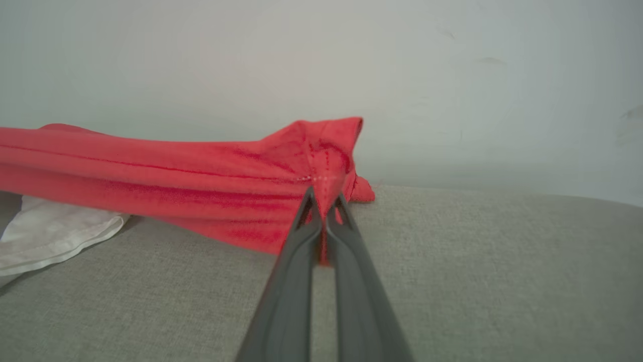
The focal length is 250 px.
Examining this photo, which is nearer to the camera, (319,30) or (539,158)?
(319,30)

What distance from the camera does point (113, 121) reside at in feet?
1.26

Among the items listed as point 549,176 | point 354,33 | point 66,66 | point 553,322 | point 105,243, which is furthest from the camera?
point 549,176

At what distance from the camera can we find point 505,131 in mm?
331

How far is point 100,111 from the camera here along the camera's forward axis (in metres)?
0.37

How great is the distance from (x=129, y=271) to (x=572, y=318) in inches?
12.31

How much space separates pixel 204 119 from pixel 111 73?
5.19 inches

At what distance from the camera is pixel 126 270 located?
181 mm

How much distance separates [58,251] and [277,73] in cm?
27.6

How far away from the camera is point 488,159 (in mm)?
366

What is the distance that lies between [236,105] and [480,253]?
0.33 metres

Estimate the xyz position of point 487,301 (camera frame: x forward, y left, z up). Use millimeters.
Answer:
(162, -113, -84)

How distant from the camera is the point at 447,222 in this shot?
21.4cm

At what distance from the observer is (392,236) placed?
20.4 centimetres

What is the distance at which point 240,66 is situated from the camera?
0.31 m

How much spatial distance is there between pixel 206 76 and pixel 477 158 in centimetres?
40.1

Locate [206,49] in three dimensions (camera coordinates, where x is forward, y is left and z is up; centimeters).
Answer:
(29.5, 13.9, 15.6)

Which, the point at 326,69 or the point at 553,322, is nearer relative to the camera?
the point at 553,322

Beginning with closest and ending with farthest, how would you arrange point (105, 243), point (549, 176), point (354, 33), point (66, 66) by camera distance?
point (105, 243), point (354, 33), point (66, 66), point (549, 176)

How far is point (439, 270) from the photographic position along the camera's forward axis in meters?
0.18

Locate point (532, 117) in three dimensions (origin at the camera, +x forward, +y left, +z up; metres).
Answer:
(0.313, -0.277, 0.078)

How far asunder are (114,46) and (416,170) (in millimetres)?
453

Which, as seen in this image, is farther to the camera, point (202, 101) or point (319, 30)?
point (202, 101)
